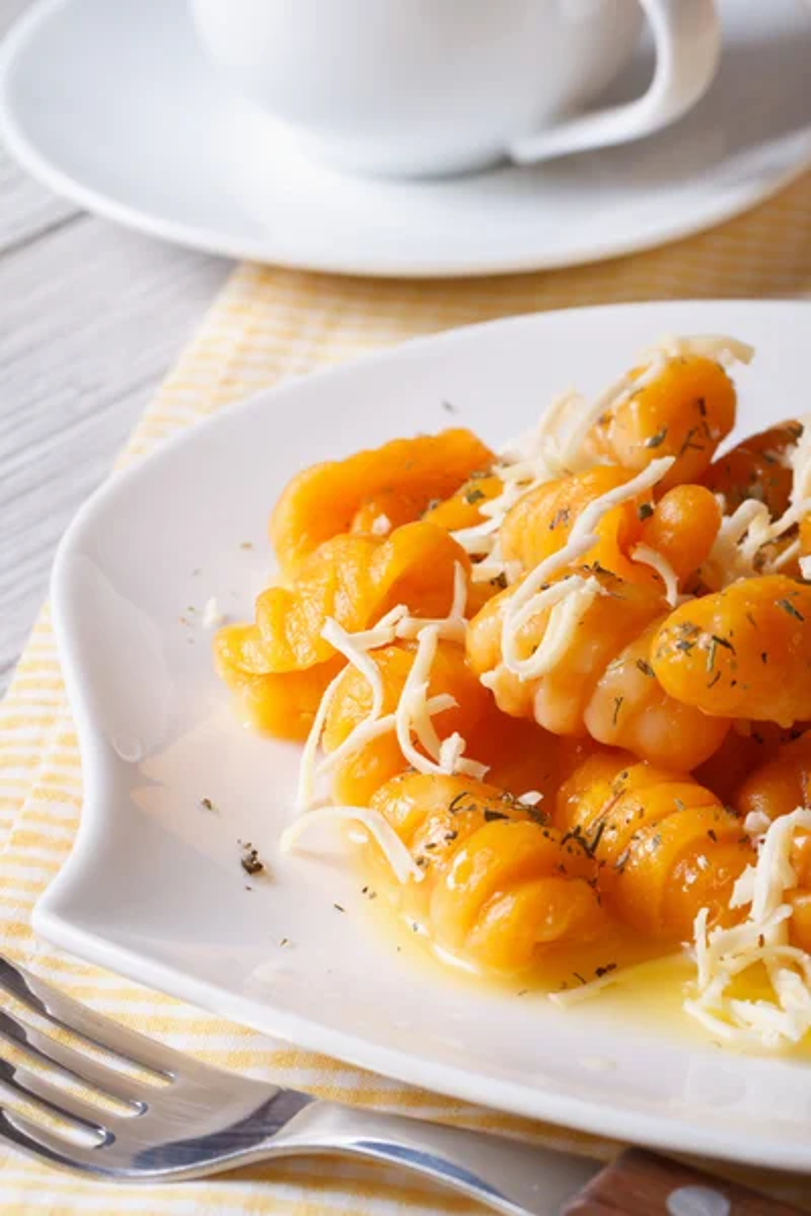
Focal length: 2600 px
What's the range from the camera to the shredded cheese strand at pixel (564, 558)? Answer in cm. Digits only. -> 34.4
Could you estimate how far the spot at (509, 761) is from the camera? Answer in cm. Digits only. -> 36.1
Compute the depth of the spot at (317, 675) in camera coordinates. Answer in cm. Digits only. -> 37.2
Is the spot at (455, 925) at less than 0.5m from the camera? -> yes
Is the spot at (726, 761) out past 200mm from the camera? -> yes
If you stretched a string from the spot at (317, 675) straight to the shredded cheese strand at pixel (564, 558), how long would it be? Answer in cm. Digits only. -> 4.7
